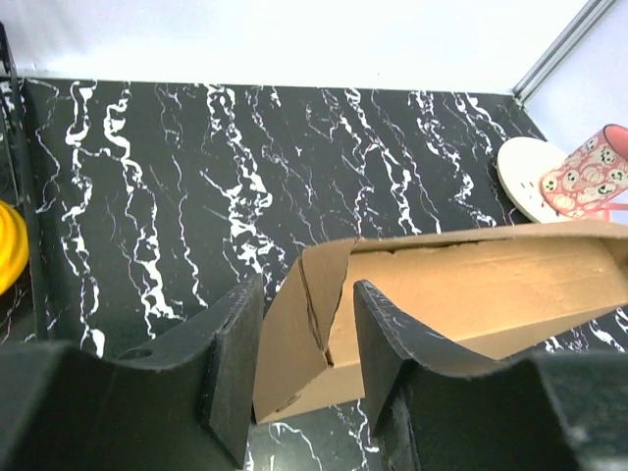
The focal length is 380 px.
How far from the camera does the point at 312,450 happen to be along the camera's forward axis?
12.93 inches

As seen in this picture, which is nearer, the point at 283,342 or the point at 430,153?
the point at 283,342

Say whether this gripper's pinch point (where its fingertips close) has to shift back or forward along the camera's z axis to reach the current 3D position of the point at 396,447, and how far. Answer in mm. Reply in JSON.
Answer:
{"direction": "back", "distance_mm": 75}

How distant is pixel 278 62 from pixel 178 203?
288 mm

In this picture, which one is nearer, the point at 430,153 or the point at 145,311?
the point at 145,311

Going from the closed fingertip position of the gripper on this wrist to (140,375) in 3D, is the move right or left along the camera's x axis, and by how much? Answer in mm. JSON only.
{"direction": "left", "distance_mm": 19}

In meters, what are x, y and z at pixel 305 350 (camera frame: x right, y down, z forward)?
(-0.005, 0.061, 0.210)

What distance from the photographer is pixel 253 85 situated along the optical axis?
55.5cm

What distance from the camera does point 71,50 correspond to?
463 millimetres

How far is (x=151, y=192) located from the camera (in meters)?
0.415

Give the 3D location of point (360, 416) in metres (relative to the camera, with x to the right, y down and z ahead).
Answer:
(0.042, 0.165, 0.355)

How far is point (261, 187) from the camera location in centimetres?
46.1

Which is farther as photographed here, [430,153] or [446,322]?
[430,153]

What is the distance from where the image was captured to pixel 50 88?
1.473ft

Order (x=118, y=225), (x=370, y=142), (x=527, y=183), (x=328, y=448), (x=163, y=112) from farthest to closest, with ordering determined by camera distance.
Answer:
(x=527, y=183) → (x=370, y=142) → (x=163, y=112) → (x=118, y=225) → (x=328, y=448)

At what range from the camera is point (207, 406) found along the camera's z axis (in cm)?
7.3

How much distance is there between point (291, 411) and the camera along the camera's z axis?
31.2 cm

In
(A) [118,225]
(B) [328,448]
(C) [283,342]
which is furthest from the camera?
(A) [118,225]

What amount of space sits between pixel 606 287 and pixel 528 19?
0.596 meters

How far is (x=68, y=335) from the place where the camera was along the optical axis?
32.1cm

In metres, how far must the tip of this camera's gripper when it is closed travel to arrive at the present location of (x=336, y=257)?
0.034

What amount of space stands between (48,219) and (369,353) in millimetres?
380

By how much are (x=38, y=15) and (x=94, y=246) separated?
278 millimetres

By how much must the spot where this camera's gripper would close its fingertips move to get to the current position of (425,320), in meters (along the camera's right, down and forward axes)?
(0.062, 0.025, 0.061)

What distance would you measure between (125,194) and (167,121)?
12.3 cm

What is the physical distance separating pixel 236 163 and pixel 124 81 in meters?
0.186

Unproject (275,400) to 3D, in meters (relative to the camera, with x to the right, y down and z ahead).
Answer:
(-0.029, 0.116, 0.274)
